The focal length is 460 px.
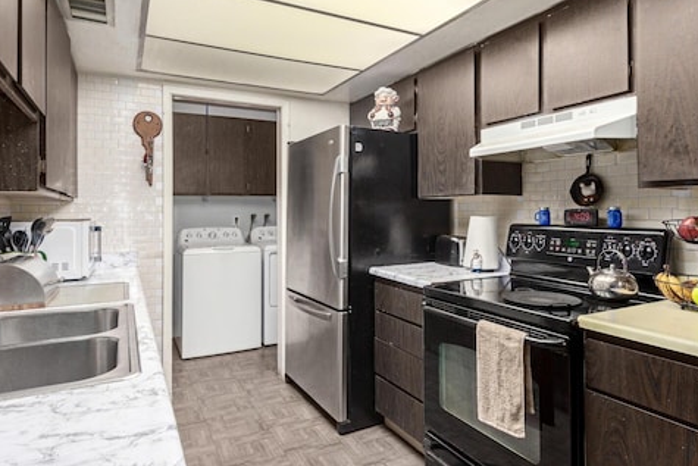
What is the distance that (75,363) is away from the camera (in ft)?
4.30

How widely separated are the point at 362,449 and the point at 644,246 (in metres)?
1.67

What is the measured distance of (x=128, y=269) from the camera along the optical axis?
2.64m

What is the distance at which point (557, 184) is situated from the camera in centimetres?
226

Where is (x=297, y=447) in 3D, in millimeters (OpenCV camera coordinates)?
(-270, 1120, 2495)

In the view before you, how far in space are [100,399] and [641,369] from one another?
1323 mm

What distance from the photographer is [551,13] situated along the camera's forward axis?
6.12 ft

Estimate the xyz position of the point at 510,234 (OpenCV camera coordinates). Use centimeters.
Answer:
(85, 0, 241)

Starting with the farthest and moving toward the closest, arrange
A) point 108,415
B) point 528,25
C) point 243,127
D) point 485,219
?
point 243,127 > point 485,219 > point 528,25 > point 108,415

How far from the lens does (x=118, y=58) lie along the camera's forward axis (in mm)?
2516

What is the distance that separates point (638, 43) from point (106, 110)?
2858 millimetres

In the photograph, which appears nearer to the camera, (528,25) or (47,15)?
(47,15)

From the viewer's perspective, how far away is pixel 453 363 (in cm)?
197

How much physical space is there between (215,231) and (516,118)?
3.24m

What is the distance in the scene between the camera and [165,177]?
119 inches

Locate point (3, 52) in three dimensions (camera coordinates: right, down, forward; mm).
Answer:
(-787, -413, 1029)

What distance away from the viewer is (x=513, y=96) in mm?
2078

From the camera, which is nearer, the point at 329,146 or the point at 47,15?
the point at 47,15

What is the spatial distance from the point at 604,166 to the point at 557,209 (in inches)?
12.2

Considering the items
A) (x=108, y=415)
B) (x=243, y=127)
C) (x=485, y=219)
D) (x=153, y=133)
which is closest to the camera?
(x=108, y=415)

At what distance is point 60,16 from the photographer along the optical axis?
75.7 inches

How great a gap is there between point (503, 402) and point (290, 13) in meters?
1.75

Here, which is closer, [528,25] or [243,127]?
[528,25]
